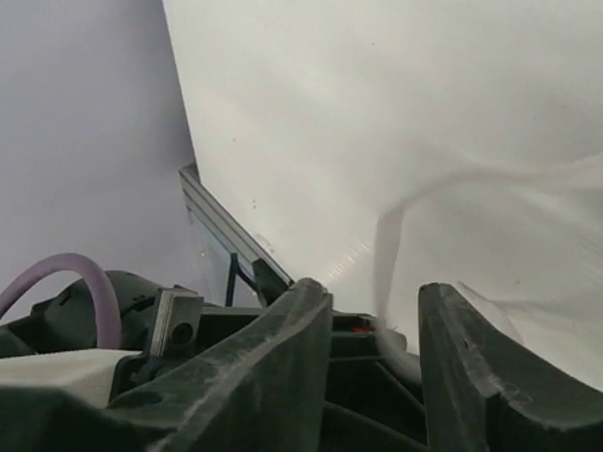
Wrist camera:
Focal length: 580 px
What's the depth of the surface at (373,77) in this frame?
Approximately 32.8 cm.

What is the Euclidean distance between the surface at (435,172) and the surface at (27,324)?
Approximately 20.5 cm.

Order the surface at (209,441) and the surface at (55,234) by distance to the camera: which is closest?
The surface at (209,441).

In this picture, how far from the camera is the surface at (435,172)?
Approximately 31.4 cm.

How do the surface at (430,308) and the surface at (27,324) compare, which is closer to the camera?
The surface at (430,308).

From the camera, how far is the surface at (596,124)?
Approximately 21.3 cm.

